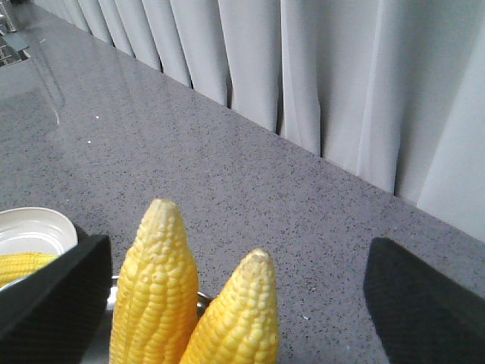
Operator: How far does the hand need to go straight ahead to be even with the white plate?
Robot: 319 mm.
Operator: In the left-right direction, how far is the white plate from the fingers?
Robot: Maybe 262 mm left.
